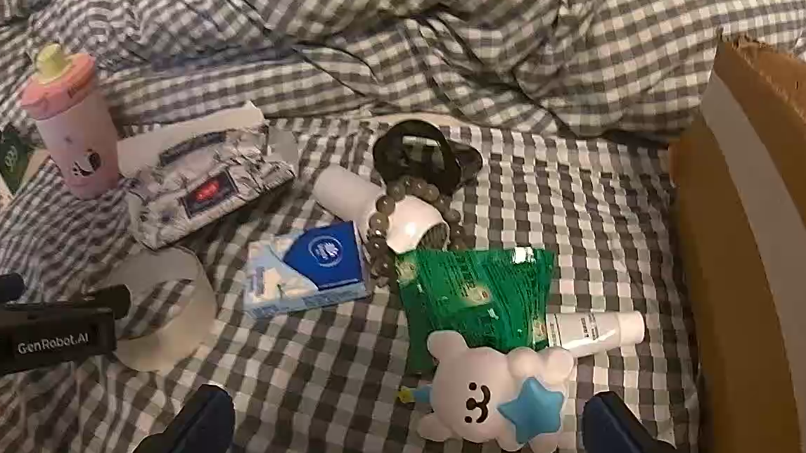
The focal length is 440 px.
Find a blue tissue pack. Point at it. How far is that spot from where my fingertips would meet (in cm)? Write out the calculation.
Where the fingertips would meet: pixel (413, 386), depth ≈ 12.9 cm
Blue tissue pack: pixel (310, 269), depth ≈ 24.7 cm
Forward = object depth - fingertip depth = 24.7 - 12.9 = 11.8 cm
Right of the fingertips ≈ -5.8 cm
Down from the fingertips ≈ -3.5 cm
Straight-line distance = sqrt(forward^2 + right^2 + down^2) = sqrt(11.8^2 + (-5.8)^2 + (-3.5)^2) = 13.6 cm
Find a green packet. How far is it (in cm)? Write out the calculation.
Pixel: (486, 294)
Opposite edges: (405, 311), (546, 308)
Apparent size = sqrt((546 - 405)^2 + (311 - 308)^2) = 141 px
Actual size ≈ 7.6 cm
Depth = focal length * actual size / apparent size = 440 * 7.6 / 141 = 23.7 cm
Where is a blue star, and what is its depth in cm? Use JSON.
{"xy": [536, 411], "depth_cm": 17.0}
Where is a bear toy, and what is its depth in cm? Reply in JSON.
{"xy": [486, 392], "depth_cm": 17.6}
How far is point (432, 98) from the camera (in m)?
0.391
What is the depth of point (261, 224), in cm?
30.7
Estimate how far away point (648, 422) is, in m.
0.194
